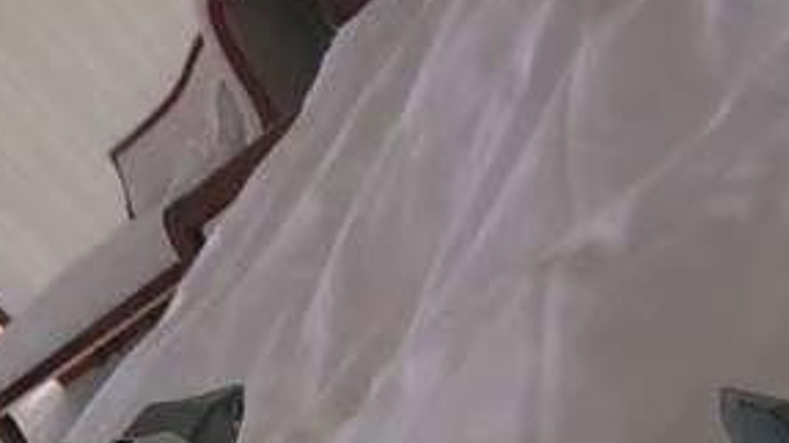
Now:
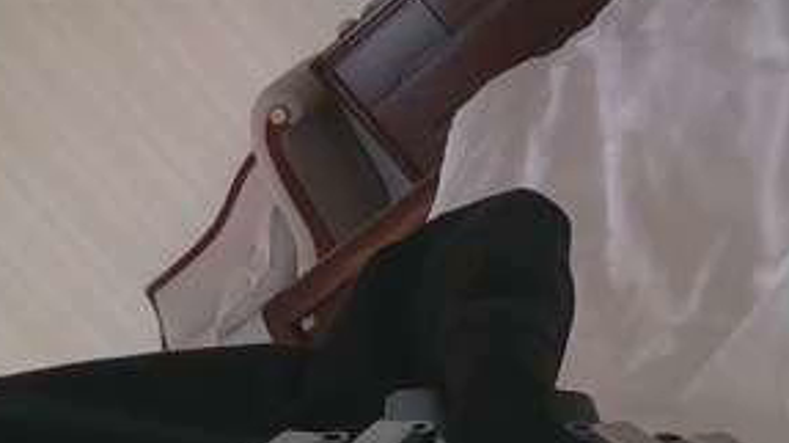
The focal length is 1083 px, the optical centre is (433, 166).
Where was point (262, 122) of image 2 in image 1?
out of view
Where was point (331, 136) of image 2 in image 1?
[284, 6]
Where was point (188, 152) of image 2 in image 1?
[146, 16]
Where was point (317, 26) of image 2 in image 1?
out of view
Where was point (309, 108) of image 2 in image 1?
out of view
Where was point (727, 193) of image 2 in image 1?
[416, 247]
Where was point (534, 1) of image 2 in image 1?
out of view
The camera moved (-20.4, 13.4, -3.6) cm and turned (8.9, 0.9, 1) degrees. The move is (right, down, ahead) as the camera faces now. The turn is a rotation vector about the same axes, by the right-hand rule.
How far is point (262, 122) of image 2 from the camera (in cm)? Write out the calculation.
In image 1: out of view, so can't triangulate
Depth: about 308.2 cm
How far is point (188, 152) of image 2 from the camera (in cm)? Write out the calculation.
In image 1: (146, 16)
Lens distortion: small
Without the rotation = (146, 16) rotated by (-8.9, -0.9, -1) degrees = (129, 190)
Shift in x = 129 - 188 = -59 px
Pixels from centre = 129 - 433 = -304 px
Depth = (focal length * move right - pixels from centre * move ahead) / shift = (1083 * (-20.4) - (-304) * (-3.6)) / (-59) = (-22093.2 - 1094.4) / (-59) = -23187.6 / (-59) = 393.0 cm
